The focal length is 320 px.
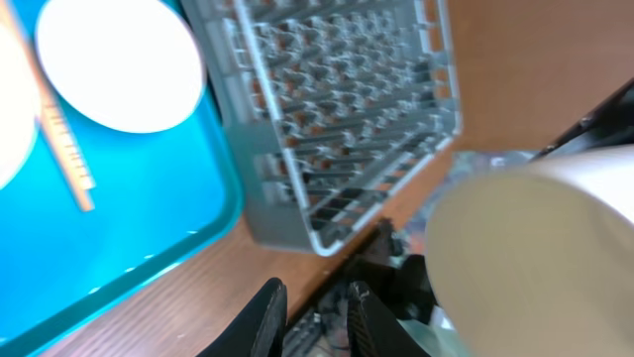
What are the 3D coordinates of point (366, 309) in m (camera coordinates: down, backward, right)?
(0.030, -0.073, 0.011)

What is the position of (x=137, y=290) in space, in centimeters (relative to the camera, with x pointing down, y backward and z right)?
(10.2, -29.6, -16.8)

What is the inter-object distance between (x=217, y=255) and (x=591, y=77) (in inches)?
30.08

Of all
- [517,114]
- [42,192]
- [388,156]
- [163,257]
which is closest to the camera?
[42,192]

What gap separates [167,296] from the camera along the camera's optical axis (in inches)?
13.15

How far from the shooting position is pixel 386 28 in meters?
0.591

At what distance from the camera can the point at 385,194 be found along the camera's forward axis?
0.457 m

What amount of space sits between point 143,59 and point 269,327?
279mm

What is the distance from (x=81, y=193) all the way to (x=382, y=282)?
0.378m

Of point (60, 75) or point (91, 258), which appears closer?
point (60, 75)

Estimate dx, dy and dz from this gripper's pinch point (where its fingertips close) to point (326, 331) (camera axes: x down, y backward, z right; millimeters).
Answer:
(193, -384, 13)

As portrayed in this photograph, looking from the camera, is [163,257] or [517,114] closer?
[163,257]

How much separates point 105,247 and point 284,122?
243 mm

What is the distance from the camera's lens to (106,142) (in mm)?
289

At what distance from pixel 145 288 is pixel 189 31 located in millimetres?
253

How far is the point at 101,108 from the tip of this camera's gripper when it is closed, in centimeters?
23.8

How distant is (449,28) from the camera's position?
75.6 cm

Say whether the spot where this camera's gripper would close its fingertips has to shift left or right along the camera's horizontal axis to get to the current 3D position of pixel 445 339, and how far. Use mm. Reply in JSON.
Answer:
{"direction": "right", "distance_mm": 163}

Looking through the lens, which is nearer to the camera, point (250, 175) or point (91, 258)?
point (91, 258)

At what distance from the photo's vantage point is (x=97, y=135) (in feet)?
0.931

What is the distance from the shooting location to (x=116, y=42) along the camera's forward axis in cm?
25.4

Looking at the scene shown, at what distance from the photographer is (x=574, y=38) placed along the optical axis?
0.626 metres

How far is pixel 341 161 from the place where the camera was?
501 mm

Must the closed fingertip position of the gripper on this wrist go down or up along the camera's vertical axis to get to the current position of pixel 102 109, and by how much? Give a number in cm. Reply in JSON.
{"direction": "up", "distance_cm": 8.7}

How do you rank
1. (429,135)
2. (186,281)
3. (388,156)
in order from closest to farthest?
(186,281) → (388,156) → (429,135)

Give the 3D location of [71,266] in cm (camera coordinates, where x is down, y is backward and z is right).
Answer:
(7.4, -27.2, -21.0)

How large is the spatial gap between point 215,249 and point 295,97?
227 mm
